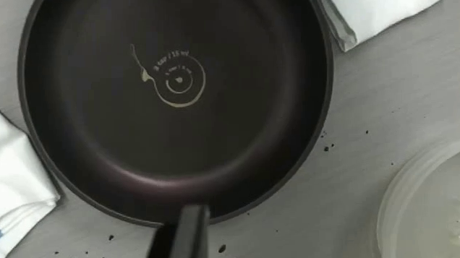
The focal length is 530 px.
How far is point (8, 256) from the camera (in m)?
0.593
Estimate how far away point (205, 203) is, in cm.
58.8
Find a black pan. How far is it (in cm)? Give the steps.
Location: (178, 61)
Edges: (19, 63), (332, 66)
Size in the image = √((332 − 19)² + (66 − 63)²) = 313 px
Actual size ≈ 30.4 cm
Distance = focal length × actual size ÷ size in the image = 530 × 30.4 ÷ 313 = 51.5 cm
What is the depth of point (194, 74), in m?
0.573
